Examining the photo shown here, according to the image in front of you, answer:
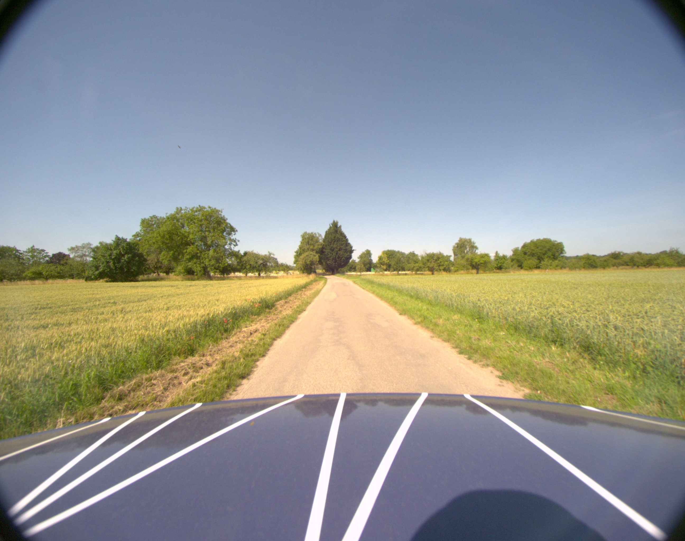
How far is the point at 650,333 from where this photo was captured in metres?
4.64

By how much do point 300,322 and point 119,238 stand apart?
47154 millimetres

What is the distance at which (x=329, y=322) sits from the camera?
800 centimetres

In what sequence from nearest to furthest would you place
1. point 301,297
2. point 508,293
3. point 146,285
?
point 508,293 → point 301,297 → point 146,285

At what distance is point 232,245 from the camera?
52.4 metres

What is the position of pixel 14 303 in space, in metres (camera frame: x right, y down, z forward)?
(-18.46, 1.70, 13.48)

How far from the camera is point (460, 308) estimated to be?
811 cm

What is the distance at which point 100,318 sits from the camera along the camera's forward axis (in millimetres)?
8748

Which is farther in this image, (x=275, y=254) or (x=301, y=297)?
(x=275, y=254)

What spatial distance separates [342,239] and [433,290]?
6836 centimetres

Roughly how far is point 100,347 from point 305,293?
14.0 metres

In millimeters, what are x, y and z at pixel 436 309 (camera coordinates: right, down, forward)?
(3789, 1480, 9820)

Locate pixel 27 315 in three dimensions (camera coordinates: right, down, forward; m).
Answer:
(-12.47, 1.65, 9.48)

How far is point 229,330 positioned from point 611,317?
30.5ft

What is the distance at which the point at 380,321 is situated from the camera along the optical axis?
855cm

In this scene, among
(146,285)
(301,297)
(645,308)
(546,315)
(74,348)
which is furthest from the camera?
(146,285)

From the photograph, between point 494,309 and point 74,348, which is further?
point 494,309

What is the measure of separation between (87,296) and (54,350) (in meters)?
20.0

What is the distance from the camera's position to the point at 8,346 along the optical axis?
4.91 meters

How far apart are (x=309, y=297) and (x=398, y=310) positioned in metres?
6.63

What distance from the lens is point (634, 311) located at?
7.04 metres

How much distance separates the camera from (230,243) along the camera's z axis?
5227cm

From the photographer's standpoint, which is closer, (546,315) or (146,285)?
(546,315)
